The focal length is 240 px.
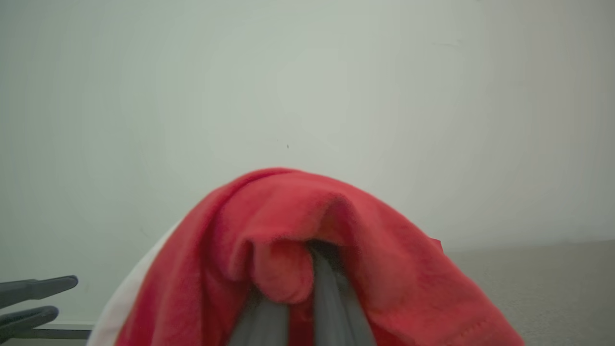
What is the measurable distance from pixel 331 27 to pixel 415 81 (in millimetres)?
238

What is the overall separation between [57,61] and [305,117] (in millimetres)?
606

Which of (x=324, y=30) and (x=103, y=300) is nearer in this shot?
(x=324, y=30)

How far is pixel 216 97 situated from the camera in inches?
22.15

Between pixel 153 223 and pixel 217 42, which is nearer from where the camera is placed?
pixel 217 42

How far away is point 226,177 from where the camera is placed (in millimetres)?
611

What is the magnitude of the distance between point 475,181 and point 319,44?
548 mm

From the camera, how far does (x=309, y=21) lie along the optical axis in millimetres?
524

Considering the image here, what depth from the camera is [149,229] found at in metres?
0.639

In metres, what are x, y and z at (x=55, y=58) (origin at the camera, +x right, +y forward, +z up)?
(-0.595, 0.521, 0.315)

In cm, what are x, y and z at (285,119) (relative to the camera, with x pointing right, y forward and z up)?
(-5.0, 58.2, 17.7)

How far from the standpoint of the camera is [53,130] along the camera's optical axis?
1.849ft

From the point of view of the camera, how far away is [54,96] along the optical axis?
54.3 centimetres

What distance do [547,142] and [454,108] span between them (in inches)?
11.82

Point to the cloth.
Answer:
[288,230]

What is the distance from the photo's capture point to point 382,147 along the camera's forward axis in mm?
607

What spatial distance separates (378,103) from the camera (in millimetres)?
577
